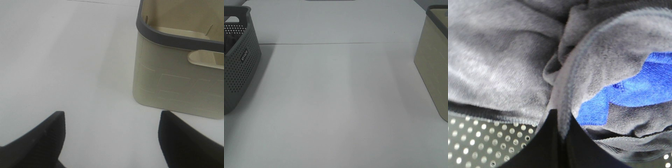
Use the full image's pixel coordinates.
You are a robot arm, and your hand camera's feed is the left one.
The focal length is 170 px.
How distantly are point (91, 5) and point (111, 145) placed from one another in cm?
51.8

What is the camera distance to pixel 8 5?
0.639m

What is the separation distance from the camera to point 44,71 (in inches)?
17.88

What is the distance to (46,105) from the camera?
1.296 ft

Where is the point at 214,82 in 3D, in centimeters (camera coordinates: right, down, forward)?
(16.3, 0.7, 28.4)

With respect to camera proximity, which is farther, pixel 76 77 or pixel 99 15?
pixel 99 15

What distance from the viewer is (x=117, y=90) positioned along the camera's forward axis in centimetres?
42.6

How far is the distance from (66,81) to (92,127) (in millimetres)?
139

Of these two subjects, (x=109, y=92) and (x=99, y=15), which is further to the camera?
(x=99, y=15)

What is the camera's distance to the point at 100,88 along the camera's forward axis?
0.428 meters

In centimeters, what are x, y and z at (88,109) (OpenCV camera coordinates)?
(-5.3, 7.2, 39.1)

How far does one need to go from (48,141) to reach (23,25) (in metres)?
0.578

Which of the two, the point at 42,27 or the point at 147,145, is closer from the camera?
the point at 147,145

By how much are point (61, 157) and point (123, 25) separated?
0.439 metres

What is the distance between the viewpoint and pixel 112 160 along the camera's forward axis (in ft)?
1.082

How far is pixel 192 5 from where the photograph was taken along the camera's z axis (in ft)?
1.736

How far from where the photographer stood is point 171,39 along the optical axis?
230mm
